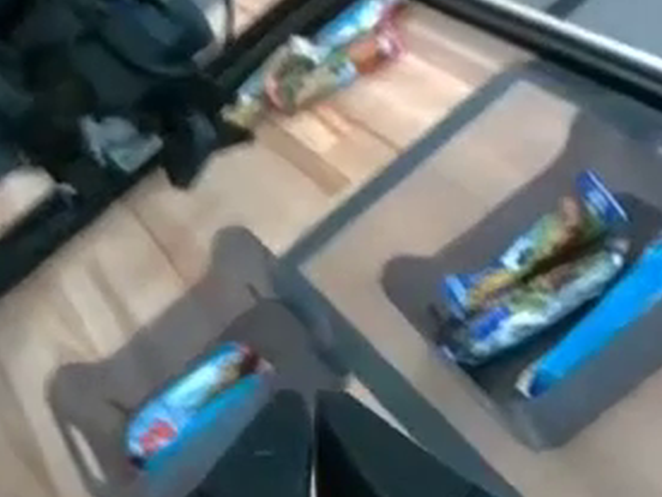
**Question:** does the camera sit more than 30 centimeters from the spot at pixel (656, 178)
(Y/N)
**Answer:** Y

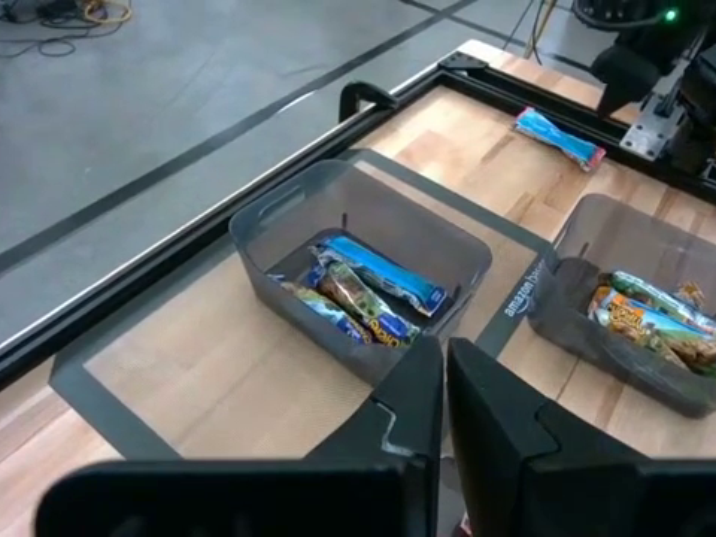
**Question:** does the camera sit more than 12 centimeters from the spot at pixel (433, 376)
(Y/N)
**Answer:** N

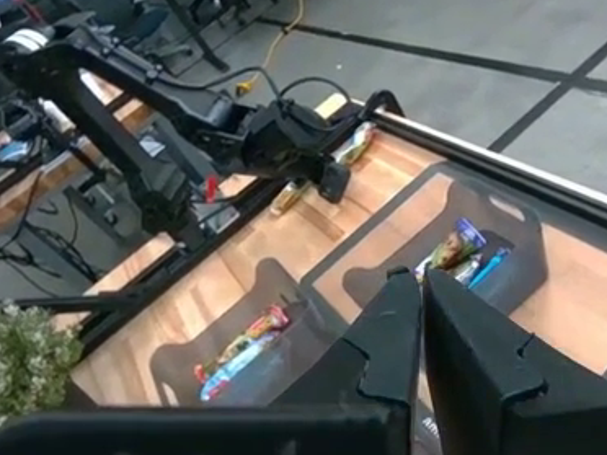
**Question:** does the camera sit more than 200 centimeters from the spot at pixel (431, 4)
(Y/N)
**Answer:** Y

